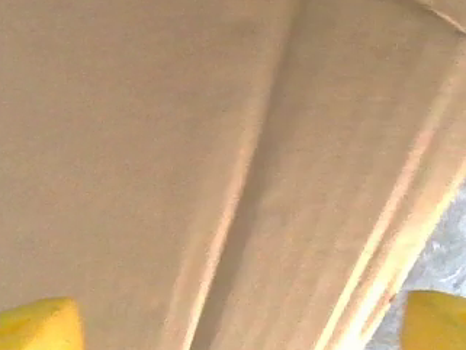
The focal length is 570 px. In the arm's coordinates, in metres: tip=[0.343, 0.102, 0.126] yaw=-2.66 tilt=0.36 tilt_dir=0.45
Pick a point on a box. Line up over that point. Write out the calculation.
Box: pixel (173, 53)
Spot straight below the gripper: (352, 92)
Offset right in the image ≈ -0.060 m
Offset up in the image ≈ 0.009 m
Image right, in the arm's axes = (cos(yaw), sin(yaw)) = (cos(-2.66), sin(-2.66)) = (-0.886, -0.463)
Image up, in the arm's axes = (-sin(yaw), cos(yaw)) = (0.463, -0.886)
Move = offset right × image right + offset up × image up = -0.060 × (-0.886, -0.463) + 0.009 × (0.463, -0.886) = (0.057, 0.020) m
New position = tip + move = (0.343, 0.102) + (0.057, 0.020) = (0.400, 0.122) m
Length of the move = √(0.057² + 0.020²) = 0.060 m
Lined up before moving (within 0.02 m)? 0.060 ≥ 0.02, so no
